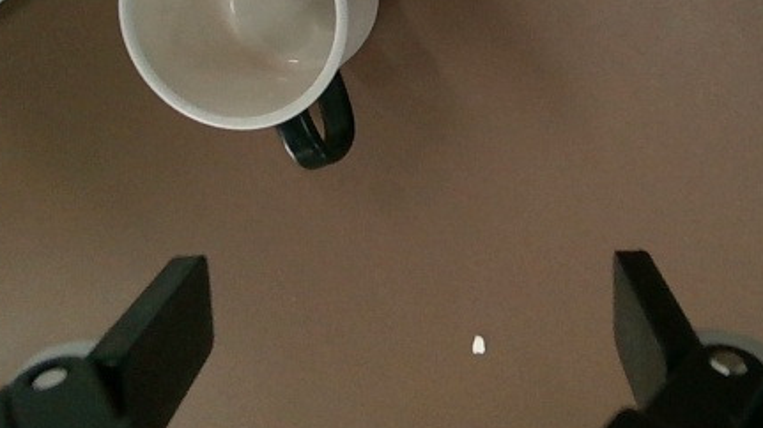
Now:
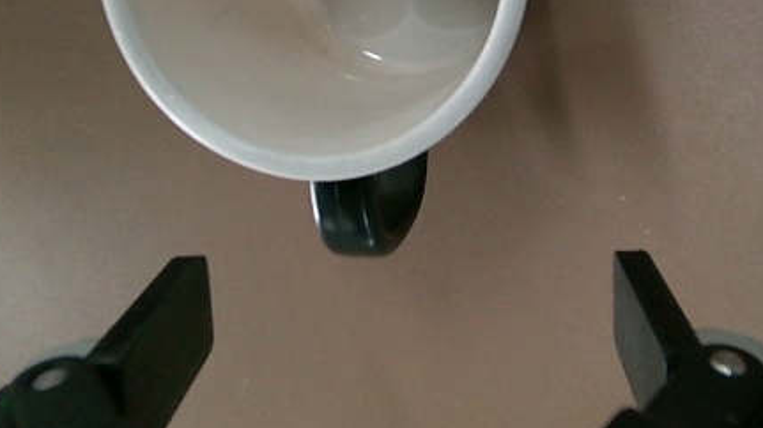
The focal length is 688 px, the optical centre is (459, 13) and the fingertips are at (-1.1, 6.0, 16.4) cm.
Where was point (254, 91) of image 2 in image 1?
[232, 96]
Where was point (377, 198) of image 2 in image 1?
[325, 136]
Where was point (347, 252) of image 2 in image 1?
[314, 166]
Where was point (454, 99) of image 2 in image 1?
[332, 59]
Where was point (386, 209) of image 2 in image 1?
[332, 140]
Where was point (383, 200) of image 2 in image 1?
[329, 137]
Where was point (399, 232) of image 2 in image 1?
[342, 149]
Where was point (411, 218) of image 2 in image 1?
[350, 141]
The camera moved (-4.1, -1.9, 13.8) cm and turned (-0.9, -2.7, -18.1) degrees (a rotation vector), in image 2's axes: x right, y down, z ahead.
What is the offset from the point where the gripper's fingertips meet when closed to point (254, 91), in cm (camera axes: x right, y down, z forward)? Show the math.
Same point in image 1: (232, 96)
Lens distortion: small
Corrected for the turn = (232, 96) rotated by (0.9, 2.7, 18.1) degrees = (255, 16)
Disparity in y = 16 − 91 = -75 px
Pixels from centre = 16 − 13 = 3 px
Depth = (focal length × move down − pixels from centre × move ahead) ÷ disparity = (688 × (-1.9) − 3 × 13.8) ÷ (-75) = (-1307.2 − 41.4) ÷ (-75) = -1348.6 ÷ (-75) = 18.0 cm
Right of the camera = (x − centre x) × depth ÷ focal length = (254 − 459) × 18.0 ÷ 688 = -5.4 cm
Down from the camera = (y − centre y) × depth ÷ focal length = (91 − 13) × 18.0 ÷ 688 = 2.0 cm
Offset = (right, down, depth) − fingertips = (-5.4, 2.0, 18.0) − (-1.1, 6.0, 16.4) = (-4.3, -4.0, 1.6) cm
Between the fingers? no
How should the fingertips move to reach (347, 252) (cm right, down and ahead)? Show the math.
Same point in image 1: (314, 166)
Lens distortion: small
Corrected for the turn = (314, 166) rotated by (0.9, 2.7, 18.1) degrees = (309, 107)
Disparity in y = 107 − 252 = -145 px
Pixels from centre = 107 − 13 = 94 px
Depth = (focal length × move down − pixels from centre × move ahead) ÷ disparity = (688 × (-1.9) − 94 × 13.8) ÷ (-145) = (-1307.2 − 1297.2) ÷ (-145) = -2604.4 ÷ (-145) = 18.0 cm
Right of the camera = (x − centre x) × depth ÷ focal length = (347 − 459) × 18.0 ÷ 688 = -2.9 cm
Down from the camera = (y − centre y) × depth ÷ focal length = (252 − 13) × 18.0 ÷ 688 = 6.3 cm
Offset = (right, down, depth) − fingertips = (-2.9, 6.3, 18.0) − (-1.1, 6.0, 16.4) = (-1.8, 0.3, 1.6) cm
Between the fingers? no
